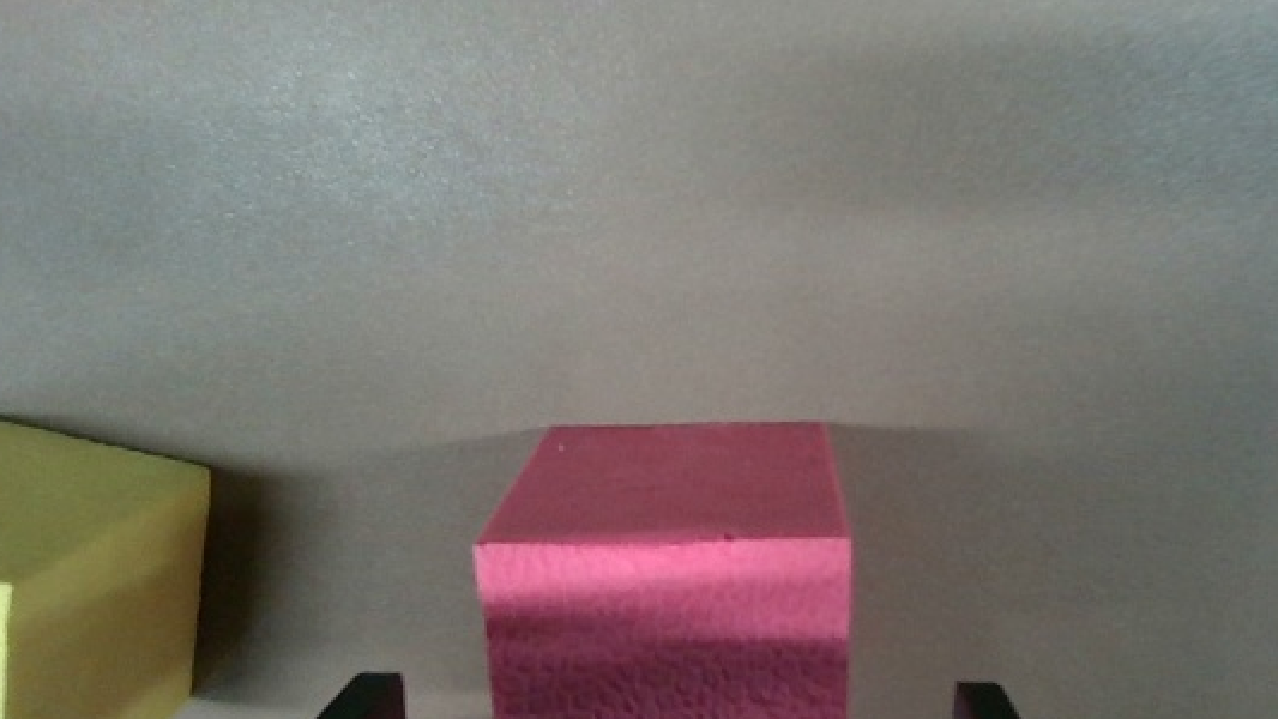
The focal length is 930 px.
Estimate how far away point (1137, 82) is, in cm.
18.2
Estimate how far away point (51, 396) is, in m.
0.207
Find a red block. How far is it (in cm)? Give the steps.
Position in the image: (665, 633)
Edge pixels: (485, 639), (847, 639)
Span in pixels = 847 − 485 = 362 px
Real span ≈ 6.0 cm
Distance = focal length × real span ÷ span in pixels = 930 × 6.0 ÷ 362 = 15.4 cm
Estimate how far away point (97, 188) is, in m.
0.194
